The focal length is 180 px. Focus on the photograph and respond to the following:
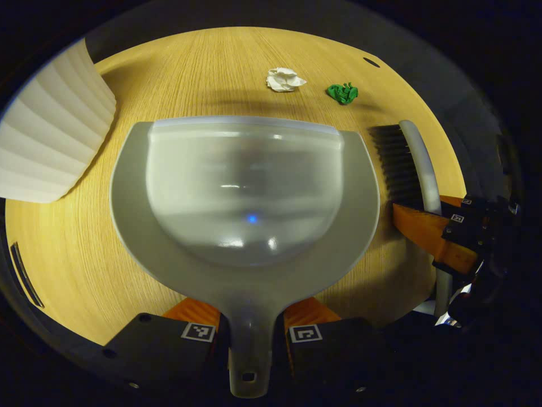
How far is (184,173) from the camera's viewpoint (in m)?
0.140

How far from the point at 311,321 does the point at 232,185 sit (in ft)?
0.427

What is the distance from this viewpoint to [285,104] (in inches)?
8.09

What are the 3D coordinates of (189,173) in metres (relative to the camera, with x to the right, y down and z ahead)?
(-0.070, -0.030, 0.141)

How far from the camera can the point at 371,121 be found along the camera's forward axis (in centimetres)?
24.7

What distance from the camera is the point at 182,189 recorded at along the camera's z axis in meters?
0.139

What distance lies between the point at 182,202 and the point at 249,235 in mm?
65

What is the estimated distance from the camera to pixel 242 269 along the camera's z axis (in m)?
0.131

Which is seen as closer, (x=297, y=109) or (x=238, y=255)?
(x=238, y=255)

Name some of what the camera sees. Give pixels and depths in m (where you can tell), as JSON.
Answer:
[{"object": "wooden desktop", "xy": [75, 243]}, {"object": "grey dustpan", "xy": [244, 192], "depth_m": 0.151}, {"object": "white ribbed garbage bin", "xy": [44, 135]}, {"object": "crumpled white paper ball", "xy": [285, 79]}]

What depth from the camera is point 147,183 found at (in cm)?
13.0

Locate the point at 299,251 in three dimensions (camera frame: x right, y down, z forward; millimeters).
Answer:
(25, 47, 147)

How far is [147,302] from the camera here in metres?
0.129

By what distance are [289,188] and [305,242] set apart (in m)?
0.056

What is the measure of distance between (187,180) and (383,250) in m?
0.262

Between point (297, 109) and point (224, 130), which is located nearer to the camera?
point (224, 130)

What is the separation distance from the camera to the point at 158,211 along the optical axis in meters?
0.131
